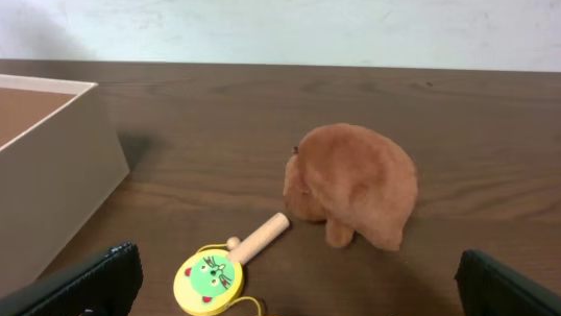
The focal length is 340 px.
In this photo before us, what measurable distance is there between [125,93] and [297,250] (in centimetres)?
38.1

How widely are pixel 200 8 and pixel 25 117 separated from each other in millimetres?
311

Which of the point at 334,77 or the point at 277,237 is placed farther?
the point at 334,77

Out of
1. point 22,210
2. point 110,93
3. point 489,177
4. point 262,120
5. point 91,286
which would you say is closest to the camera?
point 91,286

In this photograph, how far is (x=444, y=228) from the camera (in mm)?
289

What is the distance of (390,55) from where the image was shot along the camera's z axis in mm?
566

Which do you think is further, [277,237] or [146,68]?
[146,68]

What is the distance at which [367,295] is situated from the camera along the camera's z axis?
0.24 m

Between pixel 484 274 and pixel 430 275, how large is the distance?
0.635 feet

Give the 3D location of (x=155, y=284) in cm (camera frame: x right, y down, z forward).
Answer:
(-9.3, 9.4, 25.8)

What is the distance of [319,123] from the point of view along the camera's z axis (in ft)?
1.41

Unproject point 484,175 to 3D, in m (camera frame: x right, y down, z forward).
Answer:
(0.213, 0.019, 0.342)

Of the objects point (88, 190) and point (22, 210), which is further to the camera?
point (88, 190)

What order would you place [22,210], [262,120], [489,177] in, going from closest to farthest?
[22,210] → [489,177] → [262,120]

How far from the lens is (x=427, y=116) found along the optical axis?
43.9 centimetres

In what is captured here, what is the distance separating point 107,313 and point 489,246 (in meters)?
0.29

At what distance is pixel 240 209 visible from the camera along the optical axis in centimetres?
31.6

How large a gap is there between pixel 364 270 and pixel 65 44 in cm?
63.0

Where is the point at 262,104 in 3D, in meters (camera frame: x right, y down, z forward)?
(-0.025, -0.075, 0.474)

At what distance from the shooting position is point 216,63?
0.60 m

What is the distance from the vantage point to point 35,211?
0.26 m

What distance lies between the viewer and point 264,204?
31.9 cm

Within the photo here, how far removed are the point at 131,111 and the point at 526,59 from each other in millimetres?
635
